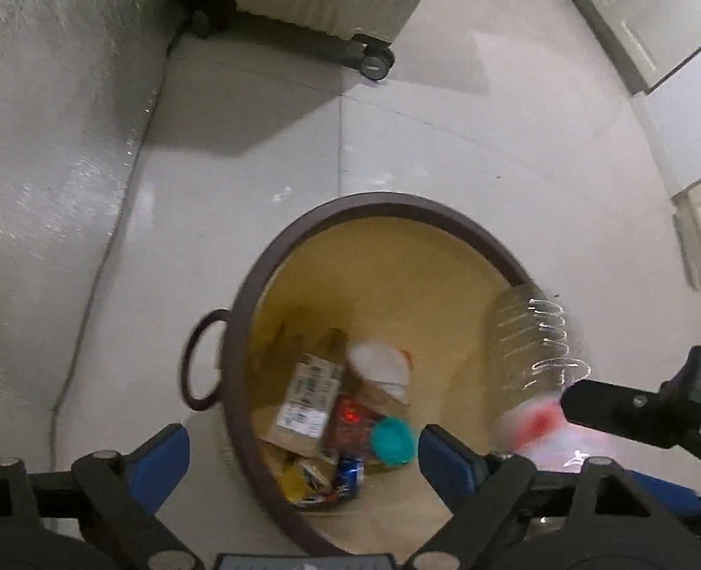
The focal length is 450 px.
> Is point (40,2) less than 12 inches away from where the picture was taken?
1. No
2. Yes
2
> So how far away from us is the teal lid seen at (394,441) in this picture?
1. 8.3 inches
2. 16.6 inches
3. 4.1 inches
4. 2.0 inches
2
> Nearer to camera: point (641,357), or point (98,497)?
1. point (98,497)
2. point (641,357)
1
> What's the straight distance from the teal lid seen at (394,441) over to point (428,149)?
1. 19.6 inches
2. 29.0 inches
1
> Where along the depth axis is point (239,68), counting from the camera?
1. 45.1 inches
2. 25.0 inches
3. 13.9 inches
2
